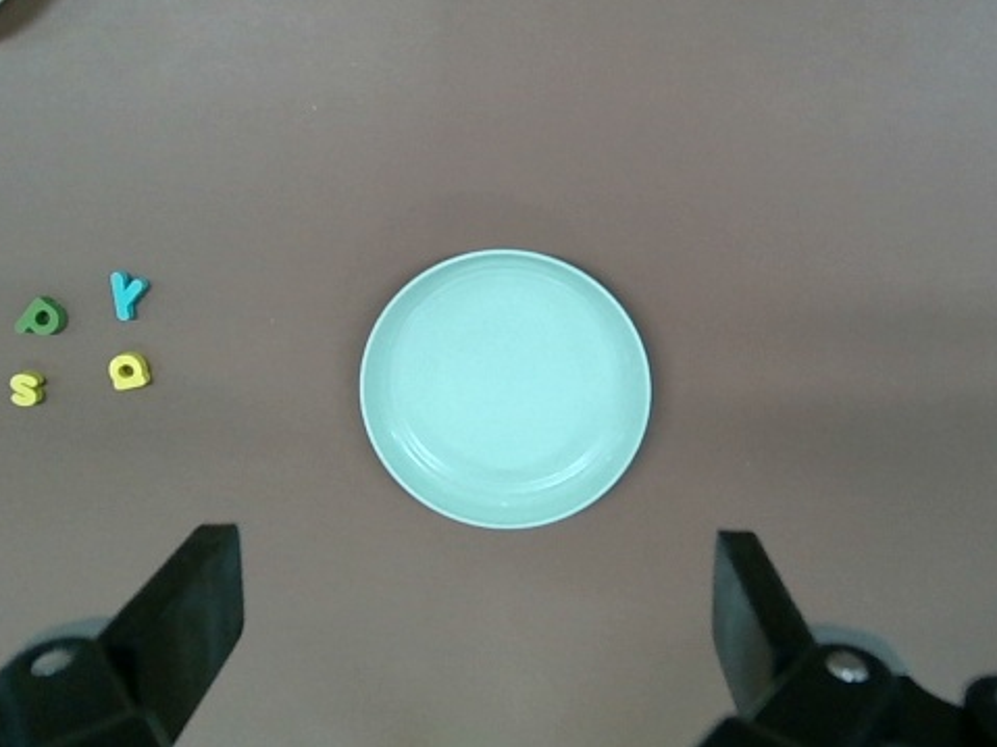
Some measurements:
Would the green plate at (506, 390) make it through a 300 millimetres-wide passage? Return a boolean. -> true
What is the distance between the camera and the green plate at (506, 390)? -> roughly 566 millimetres
